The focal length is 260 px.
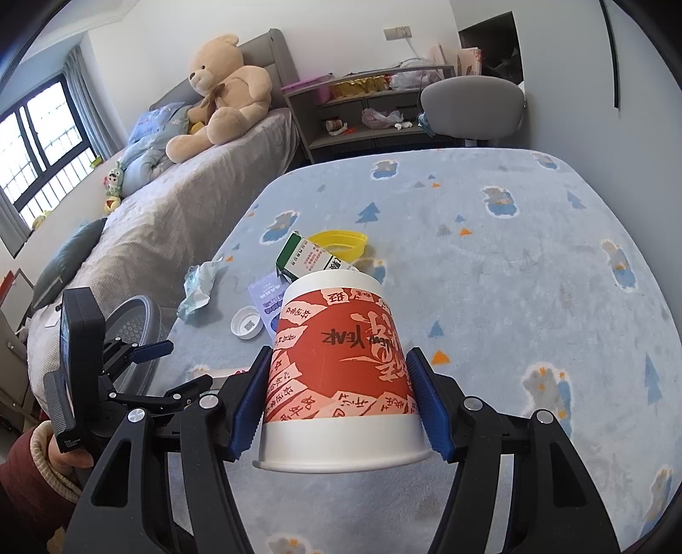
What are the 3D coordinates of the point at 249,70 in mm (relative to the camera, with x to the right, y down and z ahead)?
(-549, -1276, 1088)

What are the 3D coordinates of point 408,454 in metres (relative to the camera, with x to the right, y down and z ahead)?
(0.021, 0.052, 0.066)

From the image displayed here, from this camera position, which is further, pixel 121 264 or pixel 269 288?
pixel 121 264

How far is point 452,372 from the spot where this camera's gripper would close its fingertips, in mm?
114

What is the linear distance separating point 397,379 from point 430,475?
0.407 ft

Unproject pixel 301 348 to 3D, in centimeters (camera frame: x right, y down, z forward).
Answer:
(-1.4, 2.2, 9.1)

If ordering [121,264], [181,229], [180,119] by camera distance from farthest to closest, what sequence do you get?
[180,119] → [181,229] → [121,264]

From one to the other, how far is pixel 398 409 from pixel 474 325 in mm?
169

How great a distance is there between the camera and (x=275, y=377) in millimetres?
90

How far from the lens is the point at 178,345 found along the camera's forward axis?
0.297m

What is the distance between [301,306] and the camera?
10.4 centimetres

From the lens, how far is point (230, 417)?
69 millimetres

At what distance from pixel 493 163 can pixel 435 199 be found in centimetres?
18.7

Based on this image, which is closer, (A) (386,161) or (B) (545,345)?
(B) (545,345)

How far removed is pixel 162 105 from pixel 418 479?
8.976ft

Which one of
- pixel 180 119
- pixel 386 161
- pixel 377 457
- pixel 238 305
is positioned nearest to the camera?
pixel 377 457

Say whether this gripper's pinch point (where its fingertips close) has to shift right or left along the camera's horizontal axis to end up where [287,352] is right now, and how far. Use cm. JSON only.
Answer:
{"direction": "left", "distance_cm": 2.1}

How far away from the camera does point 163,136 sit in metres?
1.222

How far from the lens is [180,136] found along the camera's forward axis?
1.076 meters

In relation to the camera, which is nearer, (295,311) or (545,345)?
(295,311)

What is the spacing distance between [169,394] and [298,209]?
354 mm

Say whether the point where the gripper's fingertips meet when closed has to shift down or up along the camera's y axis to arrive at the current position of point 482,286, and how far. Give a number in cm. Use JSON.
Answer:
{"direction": "up", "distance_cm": 3.5}

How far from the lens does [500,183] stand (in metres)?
0.348

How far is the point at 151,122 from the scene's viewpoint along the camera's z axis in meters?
1.209

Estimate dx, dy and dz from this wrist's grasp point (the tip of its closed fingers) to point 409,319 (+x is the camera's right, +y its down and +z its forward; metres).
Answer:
(0.062, -0.005, 0.109)

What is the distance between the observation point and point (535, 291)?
21.3 cm
